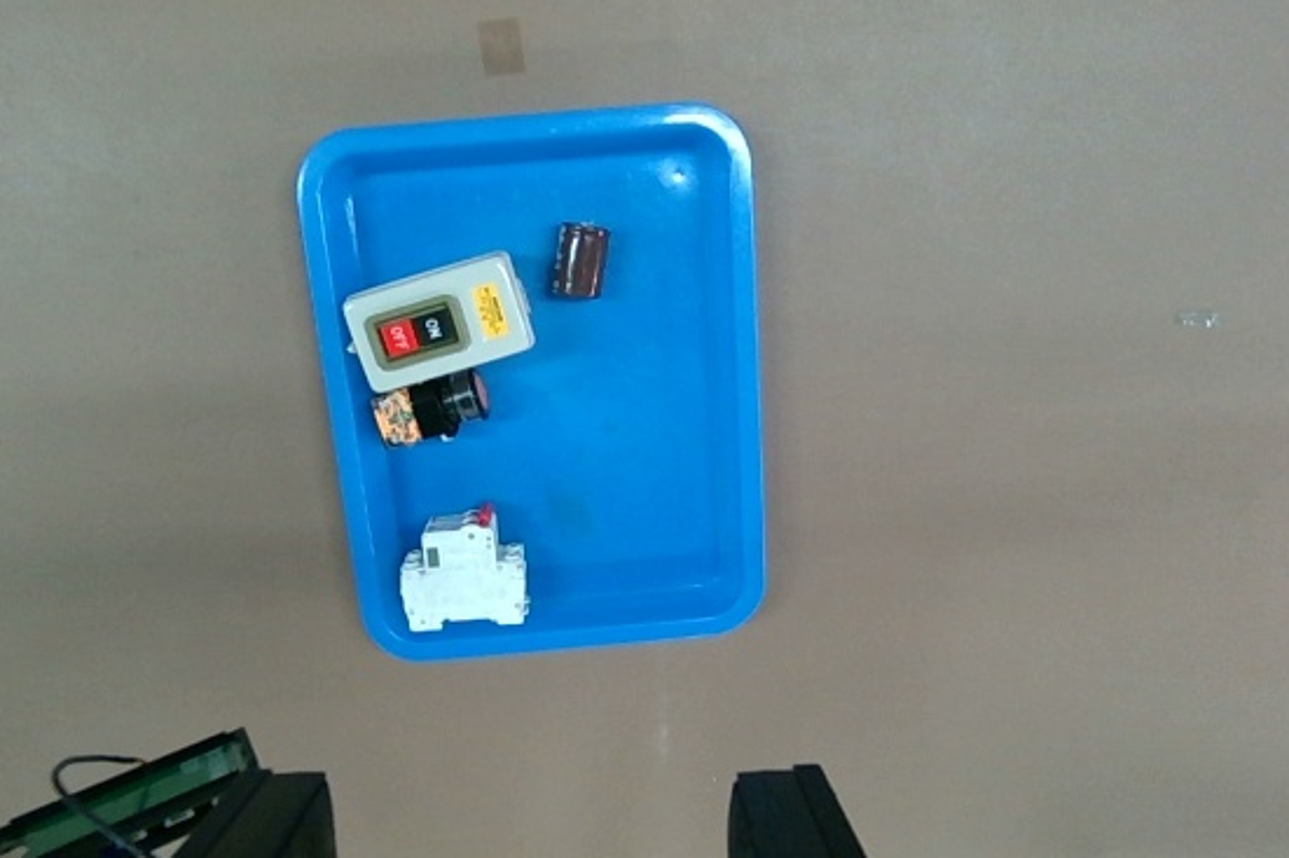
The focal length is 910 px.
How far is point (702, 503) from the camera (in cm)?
60.7
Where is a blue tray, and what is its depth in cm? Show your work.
Position in the image: (616, 454)
Endpoints: (520, 118), (560, 649)
Size in the image = sqrt((560 - 520)^2 + (649 - 118)^2) = 533 px
True size ≈ 32.9 cm
Distance from the camera = focal length * true size / size in the image = 910 * 32.9 / 533 = 56.2 cm
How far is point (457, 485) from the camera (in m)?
0.597
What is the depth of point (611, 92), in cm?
53.6
